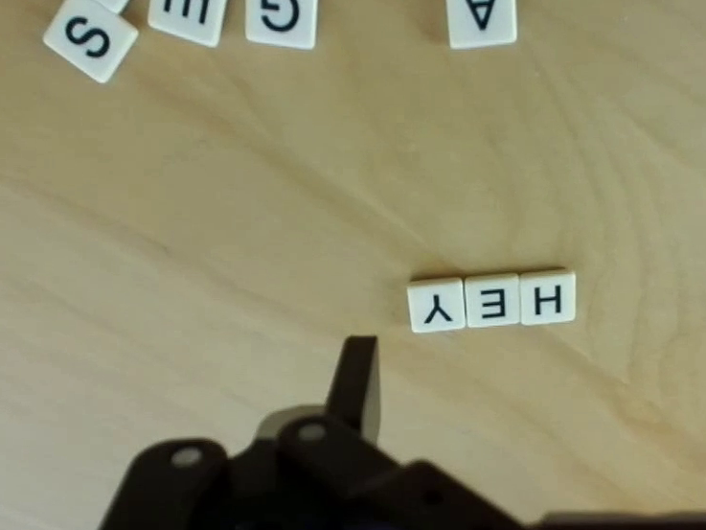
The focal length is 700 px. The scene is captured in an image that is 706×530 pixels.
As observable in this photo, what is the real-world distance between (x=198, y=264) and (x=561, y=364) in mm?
131

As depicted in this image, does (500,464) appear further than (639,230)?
Yes

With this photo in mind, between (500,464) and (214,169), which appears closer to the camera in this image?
(214,169)

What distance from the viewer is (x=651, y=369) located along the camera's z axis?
246 millimetres

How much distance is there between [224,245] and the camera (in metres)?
0.24

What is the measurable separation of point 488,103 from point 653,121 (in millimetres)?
51

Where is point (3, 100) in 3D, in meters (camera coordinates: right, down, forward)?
(-0.100, -0.048, 0.219)

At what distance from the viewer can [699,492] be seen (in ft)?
0.89

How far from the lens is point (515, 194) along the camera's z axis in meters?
0.22

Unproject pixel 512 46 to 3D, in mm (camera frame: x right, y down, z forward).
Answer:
(46, -63, 198)

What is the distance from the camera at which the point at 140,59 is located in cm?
21.0

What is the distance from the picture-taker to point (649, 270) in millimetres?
228

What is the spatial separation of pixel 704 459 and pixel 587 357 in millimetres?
73

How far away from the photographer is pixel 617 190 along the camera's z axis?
0.706 ft

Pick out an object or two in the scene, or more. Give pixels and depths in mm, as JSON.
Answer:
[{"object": "tile", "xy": [481, 9], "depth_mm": 191}]

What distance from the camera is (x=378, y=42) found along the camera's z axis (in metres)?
0.20

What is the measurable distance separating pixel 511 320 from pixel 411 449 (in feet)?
0.23

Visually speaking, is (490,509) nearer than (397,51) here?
Yes
